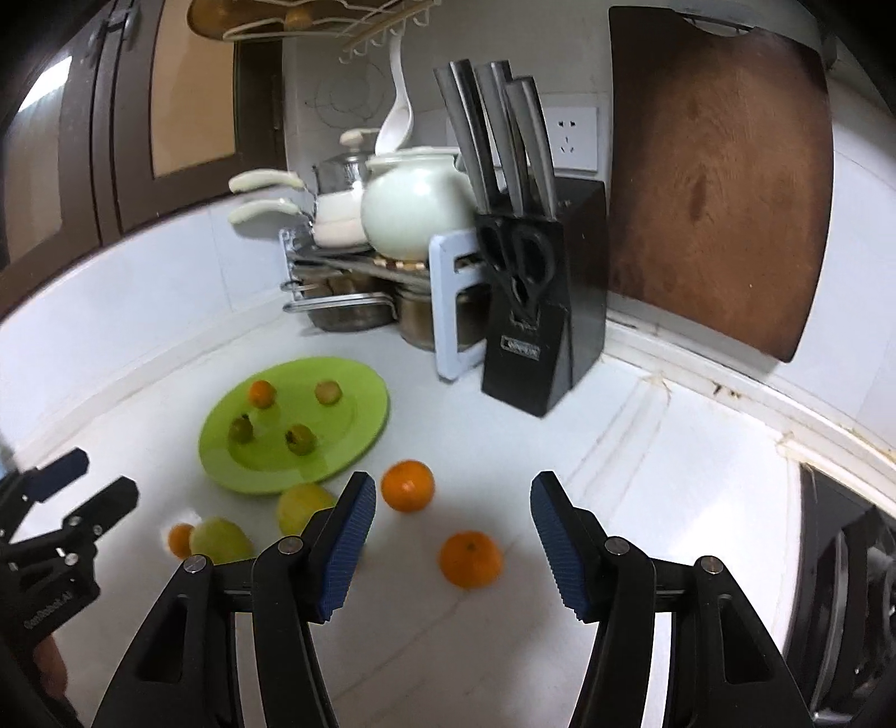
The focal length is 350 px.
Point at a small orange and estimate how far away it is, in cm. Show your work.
Location: (409, 486)
Edges: (407, 460), (407, 512)
Size in pixels = 512 - 460 = 52 px
Actual size ≈ 3.9 cm
Distance = focal length * actual size / size in pixels = 350 * 3.9 / 52 = 26.2 cm
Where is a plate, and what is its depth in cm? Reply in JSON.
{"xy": [262, 466], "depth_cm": 29.0}
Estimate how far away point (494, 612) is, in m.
0.19
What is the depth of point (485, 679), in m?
0.15
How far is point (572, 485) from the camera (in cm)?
27.4
